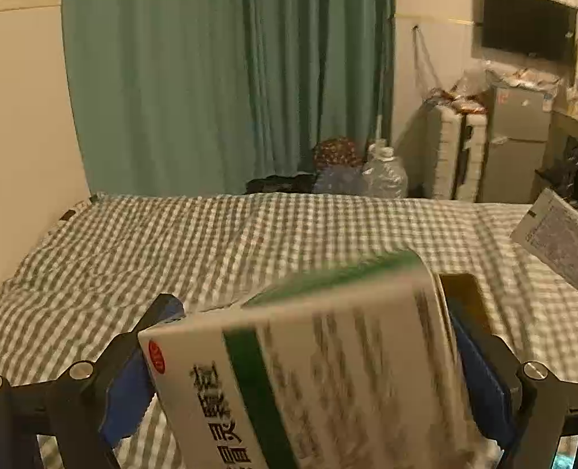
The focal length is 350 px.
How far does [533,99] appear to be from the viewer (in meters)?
1.533

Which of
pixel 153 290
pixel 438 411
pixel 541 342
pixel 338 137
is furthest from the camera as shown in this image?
pixel 338 137

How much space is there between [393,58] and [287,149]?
3.212ft

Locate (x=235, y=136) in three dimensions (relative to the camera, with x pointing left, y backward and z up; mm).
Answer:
(323, -2004, 578)

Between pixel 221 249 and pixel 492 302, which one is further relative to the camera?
pixel 221 249

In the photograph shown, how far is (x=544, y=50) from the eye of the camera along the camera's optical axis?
63.18 inches

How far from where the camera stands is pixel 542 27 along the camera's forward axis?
5.001 ft

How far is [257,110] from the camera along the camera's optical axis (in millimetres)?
2237

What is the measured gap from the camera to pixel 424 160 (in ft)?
6.849

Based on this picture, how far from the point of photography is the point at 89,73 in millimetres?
746

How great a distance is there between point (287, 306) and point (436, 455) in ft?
0.185

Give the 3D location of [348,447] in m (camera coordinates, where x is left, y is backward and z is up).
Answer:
(-0.014, -0.076, -0.054)

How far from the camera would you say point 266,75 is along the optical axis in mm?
2156

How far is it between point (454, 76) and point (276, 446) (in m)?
2.354

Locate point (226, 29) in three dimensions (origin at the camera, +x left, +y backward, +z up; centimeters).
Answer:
(36.7, -171.1, 114.2)

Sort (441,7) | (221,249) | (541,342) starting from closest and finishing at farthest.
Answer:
(541,342)
(221,249)
(441,7)

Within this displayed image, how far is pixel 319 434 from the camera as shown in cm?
7.7

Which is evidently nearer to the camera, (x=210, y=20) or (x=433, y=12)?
(x=210, y=20)

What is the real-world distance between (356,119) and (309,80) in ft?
1.401

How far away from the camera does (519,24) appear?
156.8 centimetres

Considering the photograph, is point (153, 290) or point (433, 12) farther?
point (433, 12)

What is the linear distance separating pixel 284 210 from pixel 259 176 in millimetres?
1838

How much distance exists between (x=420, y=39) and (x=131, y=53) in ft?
5.752
